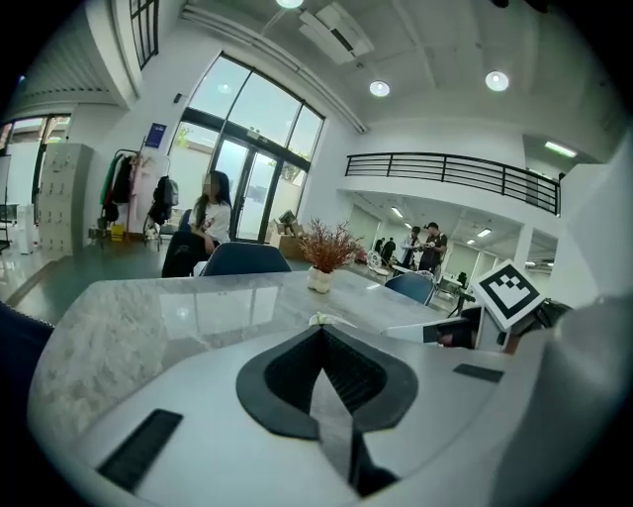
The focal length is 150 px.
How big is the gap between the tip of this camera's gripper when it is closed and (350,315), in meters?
0.376

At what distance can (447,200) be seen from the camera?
2.691m

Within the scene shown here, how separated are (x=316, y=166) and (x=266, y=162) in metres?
1.458

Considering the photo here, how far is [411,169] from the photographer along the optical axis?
130.65 inches

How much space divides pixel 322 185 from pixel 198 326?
470.4 cm

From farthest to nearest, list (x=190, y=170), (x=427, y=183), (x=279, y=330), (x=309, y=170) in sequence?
(x=309, y=170)
(x=427, y=183)
(x=190, y=170)
(x=279, y=330)

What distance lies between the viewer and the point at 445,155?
2.664 m

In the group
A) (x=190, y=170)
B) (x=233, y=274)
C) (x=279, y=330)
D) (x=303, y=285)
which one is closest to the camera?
(x=279, y=330)

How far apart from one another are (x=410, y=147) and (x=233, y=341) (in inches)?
200.38

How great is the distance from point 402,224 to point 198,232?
20.610 ft

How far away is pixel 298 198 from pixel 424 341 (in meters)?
4.591

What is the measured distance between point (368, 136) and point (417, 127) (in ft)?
5.387

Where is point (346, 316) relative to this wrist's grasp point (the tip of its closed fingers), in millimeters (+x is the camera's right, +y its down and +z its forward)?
(76, 142, 323)

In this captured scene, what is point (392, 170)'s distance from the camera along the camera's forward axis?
3.674m

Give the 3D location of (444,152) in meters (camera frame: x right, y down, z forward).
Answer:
(3.144, -2.513, 2.678)

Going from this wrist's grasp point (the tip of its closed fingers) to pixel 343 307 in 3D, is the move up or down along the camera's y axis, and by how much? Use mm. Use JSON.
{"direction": "down", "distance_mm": 133}

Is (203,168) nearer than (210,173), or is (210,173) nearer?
(210,173)

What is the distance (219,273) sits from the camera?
0.455 m

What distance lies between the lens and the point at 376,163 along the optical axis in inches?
157.87

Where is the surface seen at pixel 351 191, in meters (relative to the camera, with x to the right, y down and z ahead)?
(1.058, -1.971, 4.627)

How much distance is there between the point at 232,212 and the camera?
3.187 metres

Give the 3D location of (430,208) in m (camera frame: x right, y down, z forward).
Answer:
(3.190, -1.251, 3.627)

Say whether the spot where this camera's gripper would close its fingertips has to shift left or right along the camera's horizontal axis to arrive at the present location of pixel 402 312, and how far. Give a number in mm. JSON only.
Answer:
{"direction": "right", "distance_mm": 326}

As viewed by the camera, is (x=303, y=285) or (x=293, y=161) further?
(x=293, y=161)

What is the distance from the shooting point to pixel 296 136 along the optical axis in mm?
3580

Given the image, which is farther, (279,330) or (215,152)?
(215,152)

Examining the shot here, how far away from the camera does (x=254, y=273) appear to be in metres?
0.550
